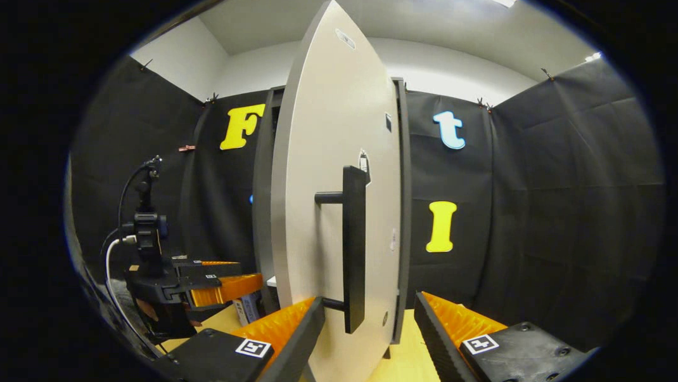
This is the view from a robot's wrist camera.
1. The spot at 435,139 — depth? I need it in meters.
Around 0.987 m.
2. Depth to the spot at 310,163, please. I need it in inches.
Looks like 6.2 in.
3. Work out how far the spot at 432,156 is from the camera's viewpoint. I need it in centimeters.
Looks like 98.1 cm.
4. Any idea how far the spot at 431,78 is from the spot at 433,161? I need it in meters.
Estimated: 0.710 m.
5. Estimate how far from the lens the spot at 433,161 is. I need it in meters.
Estimated at 0.977 m.
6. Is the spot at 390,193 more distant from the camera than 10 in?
yes
